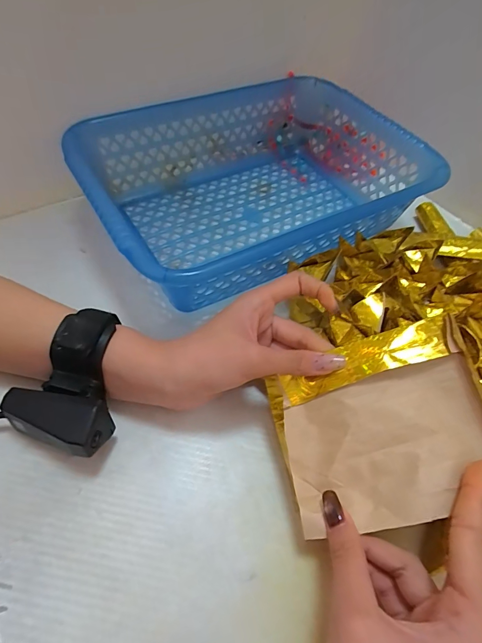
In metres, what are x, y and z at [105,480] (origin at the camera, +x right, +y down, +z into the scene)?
(-0.093, 0.110, 0.252)

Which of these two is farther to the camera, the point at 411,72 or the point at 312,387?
the point at 411,72

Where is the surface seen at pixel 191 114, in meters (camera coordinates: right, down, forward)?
(-0.055, -0.231, 0.408)

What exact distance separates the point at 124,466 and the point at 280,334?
146mm

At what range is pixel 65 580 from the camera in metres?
0.22

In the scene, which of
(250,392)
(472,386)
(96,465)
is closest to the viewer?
(472,386)

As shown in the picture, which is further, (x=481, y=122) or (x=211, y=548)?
(x=481, y=122)

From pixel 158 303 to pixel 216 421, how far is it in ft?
0.41

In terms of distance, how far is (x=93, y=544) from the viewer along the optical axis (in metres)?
0.23

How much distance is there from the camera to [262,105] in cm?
44.4

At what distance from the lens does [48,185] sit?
1.272 feet

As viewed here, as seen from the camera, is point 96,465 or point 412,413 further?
point 96,465

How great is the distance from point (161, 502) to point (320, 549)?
0.11 meters

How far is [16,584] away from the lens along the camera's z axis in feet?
0.70

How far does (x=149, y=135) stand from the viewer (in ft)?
1.30

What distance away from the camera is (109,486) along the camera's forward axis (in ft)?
0.82

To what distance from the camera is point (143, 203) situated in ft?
1.38

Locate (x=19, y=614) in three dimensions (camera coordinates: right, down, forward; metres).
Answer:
(-0.125, 0.166, 0.207)

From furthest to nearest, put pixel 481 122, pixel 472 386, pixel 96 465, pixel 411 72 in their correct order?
pixel 481 122, pixel 411 72, pixel 96 465, pixel 472 386

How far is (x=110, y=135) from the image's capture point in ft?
1.23

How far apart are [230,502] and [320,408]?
0.294 ft

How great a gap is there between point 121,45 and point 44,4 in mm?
52

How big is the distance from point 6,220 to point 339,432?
0.39m
